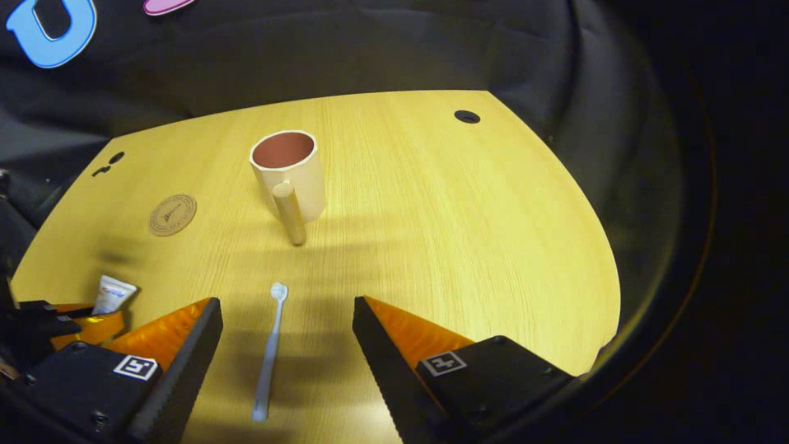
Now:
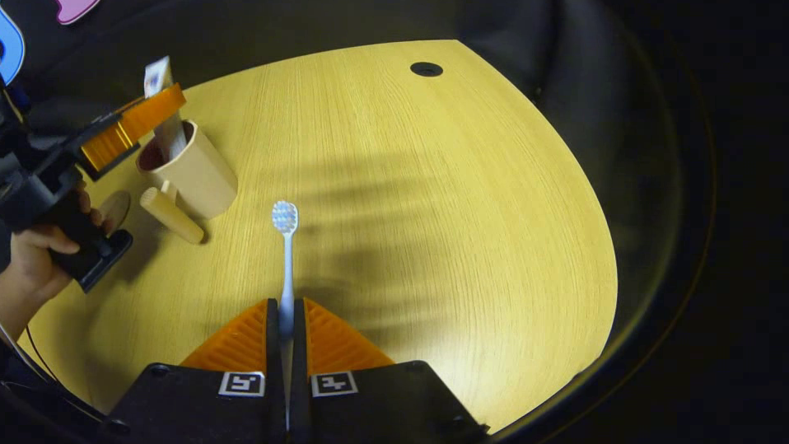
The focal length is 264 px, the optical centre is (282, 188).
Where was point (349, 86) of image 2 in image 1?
[408, 126]
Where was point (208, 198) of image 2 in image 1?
[311, 204]
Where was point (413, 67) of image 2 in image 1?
[457, 114]
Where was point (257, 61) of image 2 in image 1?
[321, 92]
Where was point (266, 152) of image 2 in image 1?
[346, 173]
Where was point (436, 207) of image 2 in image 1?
[487, 223]
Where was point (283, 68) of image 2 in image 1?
[344, 103]
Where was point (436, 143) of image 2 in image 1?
[482, 176]
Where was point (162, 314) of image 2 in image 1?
[246, 315]
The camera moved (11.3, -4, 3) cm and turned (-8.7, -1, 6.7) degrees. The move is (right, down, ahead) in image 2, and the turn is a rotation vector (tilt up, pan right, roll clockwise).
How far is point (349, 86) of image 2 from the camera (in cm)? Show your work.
Match in image 1: (408, 126)
Lens distortion: too large to triangulate
Depth ≈ 36.9 cm
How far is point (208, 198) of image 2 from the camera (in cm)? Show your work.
Match in image 1: (311, 204)
Lens distortion: small
Without the rotation = (311, 204) rotated by (8.7, 1, -6.7) degrees = (315, 160)
Parallax in x = 315 - 208 = 107 px
Pixels from centre = 315 - 282 = 33 px
Depth = (focal length · move right - pixels from centre · move ahead) / parallax = (264 · 11.3 - 33 · 3) / 107 = (2983.2 - 99) / 107 = 2884.2 / 107 = 27.0 cm
